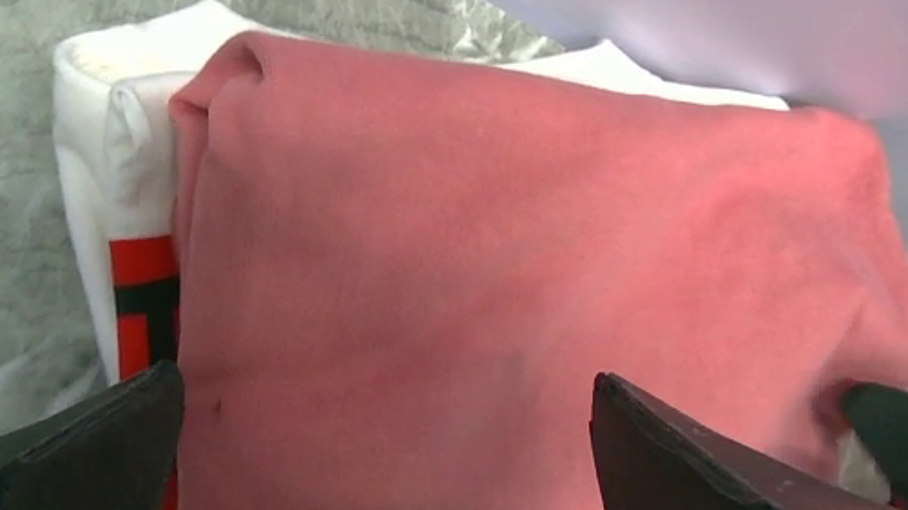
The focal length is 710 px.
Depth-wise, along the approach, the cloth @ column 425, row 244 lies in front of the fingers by 1.1 inches.
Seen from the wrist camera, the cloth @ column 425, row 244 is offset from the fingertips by 0.3 inches to the right.
